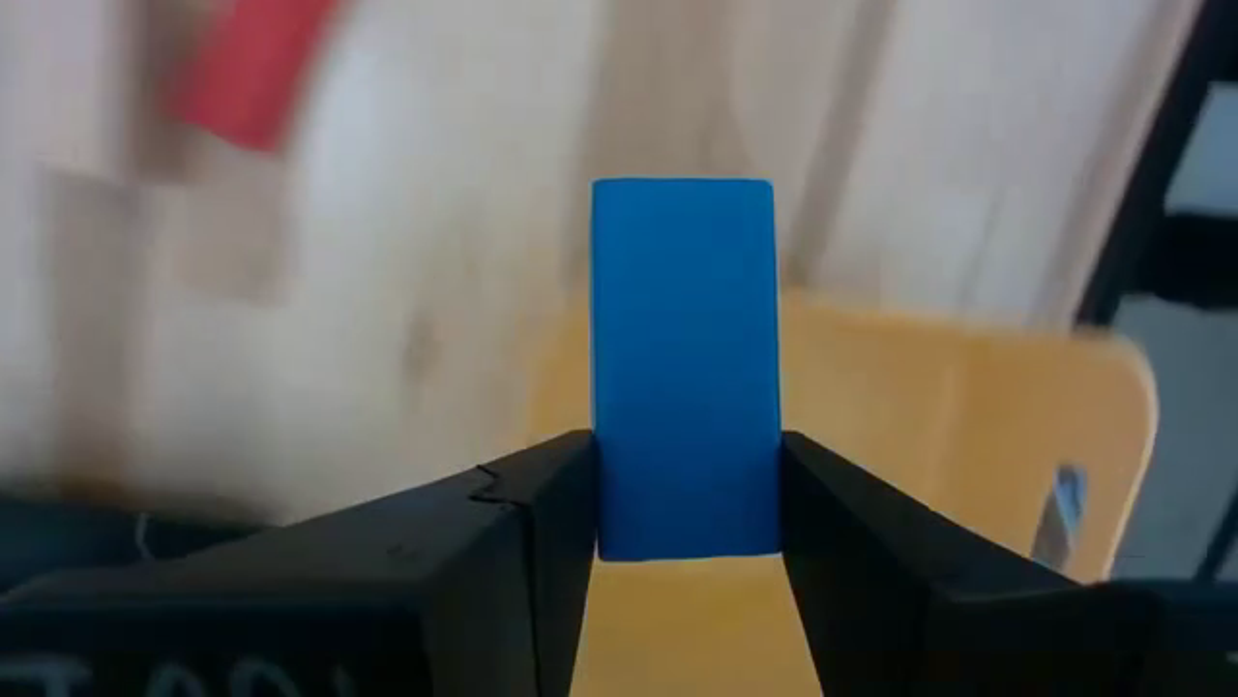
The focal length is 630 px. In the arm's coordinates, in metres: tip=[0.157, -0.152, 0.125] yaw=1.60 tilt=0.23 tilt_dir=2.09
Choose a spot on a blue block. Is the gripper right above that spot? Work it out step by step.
Blue block: at (681, 349)
Where the gripper would land: (682, 464)
Gap right in the image ≈ 0.000 m
Gap up in the image ≈ 0.021 m
Image right, in the arm's axes = (cos(yaw), sin(yaw)) = (cos(1.60), sin(1.60)) = (-0.029, 1.000)
Image up, in the arm's axes = (-sin(yaw), cos(yaw)) = (-1.000, -0.029)
Move = gap right × image right + gap up × image up = 0.000 × (-0.029, 1.000) + 0.021 × (-1.000, -0.029) = (-0.021, -0.001) m
Target = tip + move = (0.157, -0.152) + (-0.021, -0.001) = (0.136, -0.153) m
Length of the move = √((-0.021)² + (-0.001)²) = 0.021 m
Lined up (within 0.02 m)? 0.021 ≥ 0.02, so no
